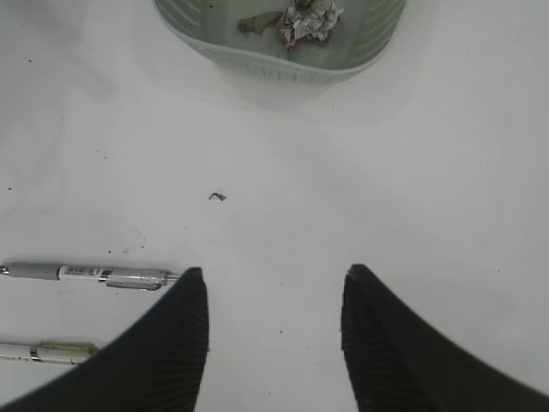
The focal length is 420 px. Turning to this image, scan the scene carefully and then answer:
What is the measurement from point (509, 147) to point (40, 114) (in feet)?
1.235

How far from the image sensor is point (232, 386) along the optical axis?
34.3cm

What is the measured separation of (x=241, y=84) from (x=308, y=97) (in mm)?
55

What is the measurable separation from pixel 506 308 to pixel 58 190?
37.2 cm

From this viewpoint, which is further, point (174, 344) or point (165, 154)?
point (165, 154)

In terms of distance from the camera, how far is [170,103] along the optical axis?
1.114 ft

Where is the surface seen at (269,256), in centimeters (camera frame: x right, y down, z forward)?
(-0.5, 5.4, 34.1)

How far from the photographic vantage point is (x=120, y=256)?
342mm

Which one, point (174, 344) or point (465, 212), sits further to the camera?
point (465, 212)

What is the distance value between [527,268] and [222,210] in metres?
0.250

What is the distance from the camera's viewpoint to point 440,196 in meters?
0.340

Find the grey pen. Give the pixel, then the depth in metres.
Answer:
(87, 275), 0.330 metres

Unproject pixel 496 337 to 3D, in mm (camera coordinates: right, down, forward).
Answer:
(177, 119, 341)

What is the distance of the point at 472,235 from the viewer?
341mm

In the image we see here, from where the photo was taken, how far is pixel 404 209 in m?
0.341

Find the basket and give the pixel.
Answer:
(280, 53)

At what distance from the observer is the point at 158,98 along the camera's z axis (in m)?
0.339

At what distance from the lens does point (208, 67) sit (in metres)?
0.339
